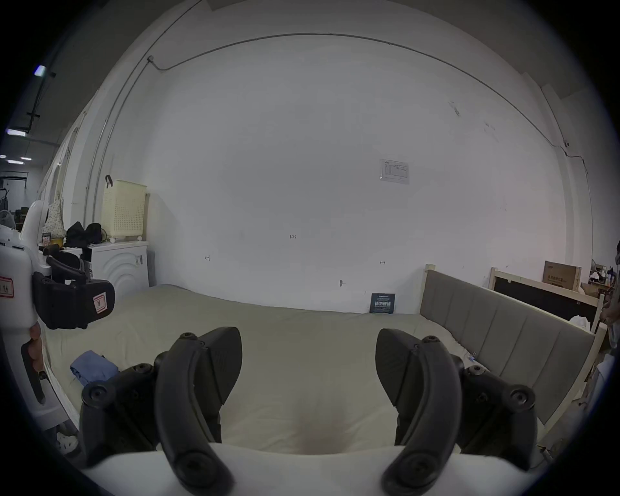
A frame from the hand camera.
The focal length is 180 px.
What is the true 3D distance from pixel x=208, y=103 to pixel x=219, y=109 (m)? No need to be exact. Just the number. 0.18
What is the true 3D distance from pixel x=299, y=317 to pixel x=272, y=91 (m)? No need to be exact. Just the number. 1.70
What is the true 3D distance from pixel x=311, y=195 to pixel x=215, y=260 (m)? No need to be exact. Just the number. 0.82
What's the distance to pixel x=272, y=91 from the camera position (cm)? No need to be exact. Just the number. 112
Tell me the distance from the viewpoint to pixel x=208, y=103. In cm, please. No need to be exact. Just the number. 114
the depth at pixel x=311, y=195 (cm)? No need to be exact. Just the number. 116
